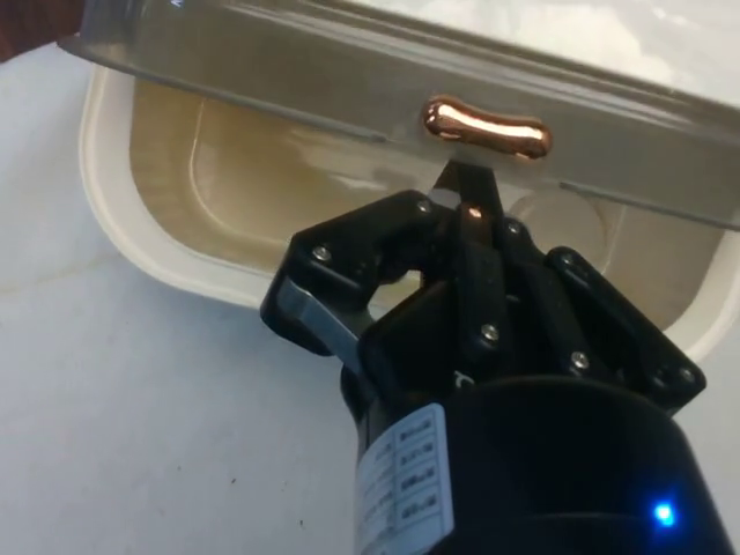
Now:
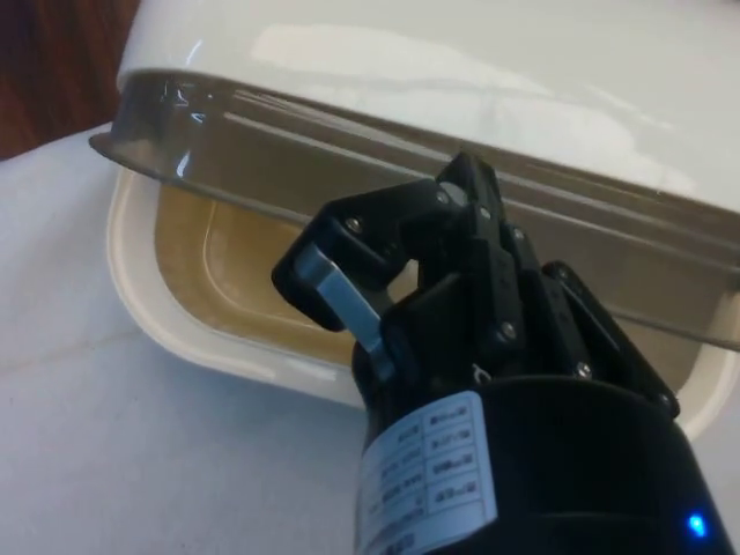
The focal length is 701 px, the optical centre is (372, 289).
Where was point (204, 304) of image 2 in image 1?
[192, 226]
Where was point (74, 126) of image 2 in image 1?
[50, 32]
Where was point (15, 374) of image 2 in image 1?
[1, 298]
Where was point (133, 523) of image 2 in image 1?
[130, 447]
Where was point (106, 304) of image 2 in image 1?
[92, 226]
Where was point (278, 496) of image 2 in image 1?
[275, 421]
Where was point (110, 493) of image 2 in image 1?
[105, 418]
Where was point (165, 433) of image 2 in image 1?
[159, 358]
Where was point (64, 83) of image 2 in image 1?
out of view
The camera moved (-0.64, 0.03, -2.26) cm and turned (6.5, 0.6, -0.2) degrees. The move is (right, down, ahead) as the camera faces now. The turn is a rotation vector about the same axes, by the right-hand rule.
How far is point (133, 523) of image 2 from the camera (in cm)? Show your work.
Same point in image 1: (130, 447)
Lens distortion: small
Corrected for the turn = (130, 447) rotated by (-6.5, -0.6, 0.2) degrees = (113, 533)
Parallax in x = 113 - 133 = -20 px
Pixels from centre = 113 - 372 = -259 px
Depth = (focal length * move right - pixels from centre * move ahead) / parallax = (701 * (-0.64) - (-259) * (-2.26)) / (-20) = (-448.64 - 585.34) / (-20) = -1033.98 / (-20) = 51.7 cm
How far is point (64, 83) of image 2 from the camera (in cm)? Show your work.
Same point in image 1: out of view, so can't triangulate
Depth by eye ≈ 51.6 cm
